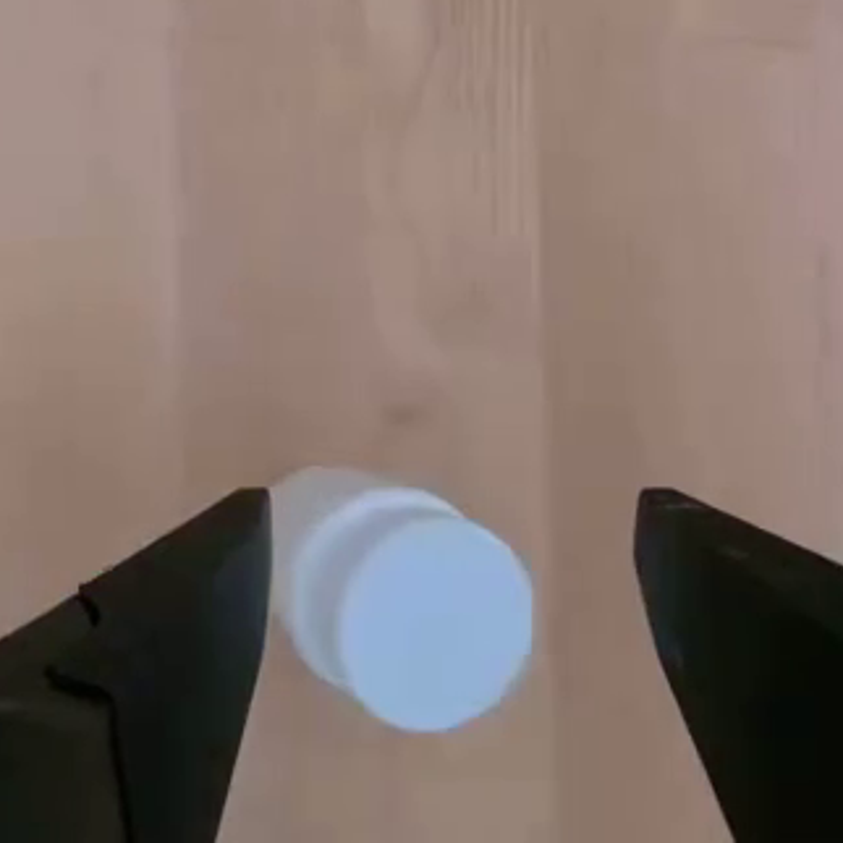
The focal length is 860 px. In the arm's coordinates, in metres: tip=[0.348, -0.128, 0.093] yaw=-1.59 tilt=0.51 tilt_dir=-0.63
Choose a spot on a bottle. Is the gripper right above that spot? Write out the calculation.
Bottle: pixel (401, 592)
Spot straight below the gripper: (364, 497)
Gap right in the image ≈ 0.003 m
Gap up in the image ≈ -0.014 m
Image right, in the arm's axes = (cos(yaw), sin(yaw)) = (cos(-1.59), sin(-1.59)) = (-0.019, -1.000)
Image up, in the arm's axes = (-sin(yaw), cos(yaw)) = (1.000, -0.019)
Move = gap right × image right + gap up × image up = 0.003 × (-0.019, -1.000) + (-0.014) × (1.000, -0.019) = (-0.014, -0.003) m
Target = tip + move = (0.348, -0.128) + (-0.014, -0.003) = (0.334, -0.131) m
Length of the move = √((-0.014)² + (-0.003)²) = 0.014 m
Lined up (within 0.02 m)? 0.014 < 0.02, so yes
